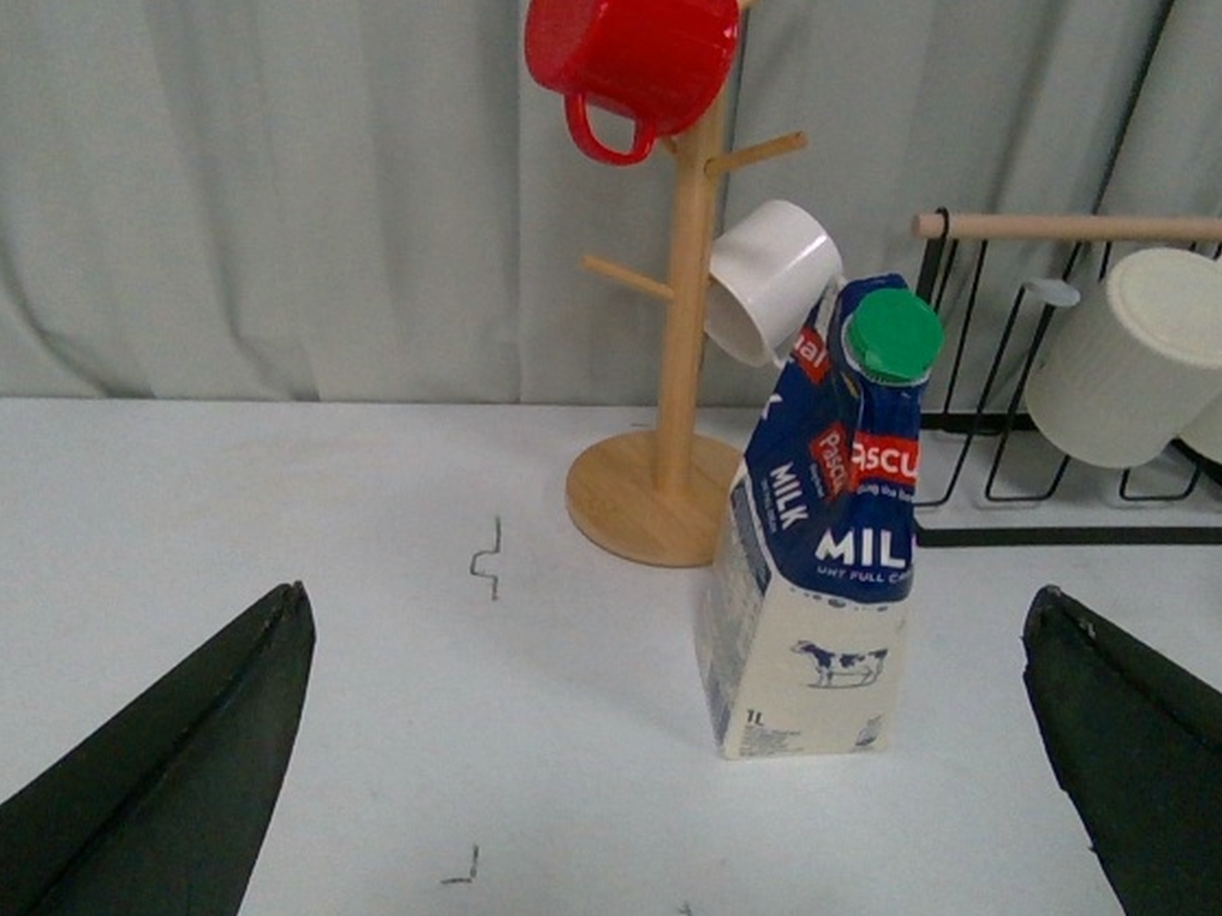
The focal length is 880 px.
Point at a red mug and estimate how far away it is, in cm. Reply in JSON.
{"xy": [628, 29], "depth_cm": 34.4}
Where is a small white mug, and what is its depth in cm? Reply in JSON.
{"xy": [774, 263], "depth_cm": 45.3}
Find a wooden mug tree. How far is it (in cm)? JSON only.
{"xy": [648, 492], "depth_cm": 51.6}
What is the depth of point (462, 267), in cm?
54.5
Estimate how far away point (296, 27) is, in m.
0.453
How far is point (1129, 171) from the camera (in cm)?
51.4
